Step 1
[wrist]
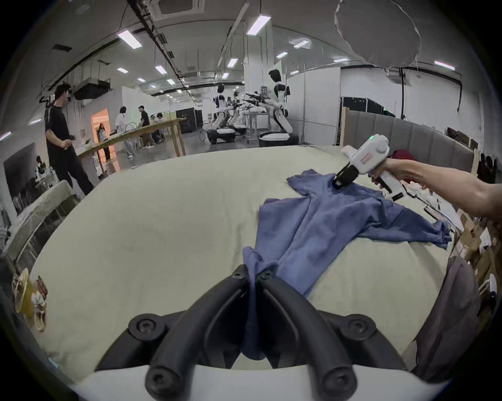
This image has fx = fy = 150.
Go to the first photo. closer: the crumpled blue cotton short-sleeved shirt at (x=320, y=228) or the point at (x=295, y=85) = the crumpled blue cotton short-sleeved shirt at (x=320, y=228)
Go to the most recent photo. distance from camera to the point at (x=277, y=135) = 7.8 feet
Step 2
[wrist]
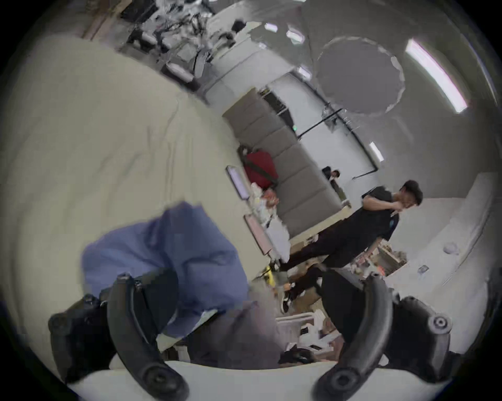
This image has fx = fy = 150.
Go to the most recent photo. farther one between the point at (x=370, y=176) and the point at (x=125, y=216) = the point at (x=370, y=176)
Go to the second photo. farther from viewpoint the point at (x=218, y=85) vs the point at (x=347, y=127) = the point at (x=347, y=127)
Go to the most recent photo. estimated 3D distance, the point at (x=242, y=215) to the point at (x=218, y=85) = 10.6 feet
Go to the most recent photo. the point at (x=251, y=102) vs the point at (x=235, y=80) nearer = the point at (x=251, y=102)
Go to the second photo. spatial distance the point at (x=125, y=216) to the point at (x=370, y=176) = 24.7 feet
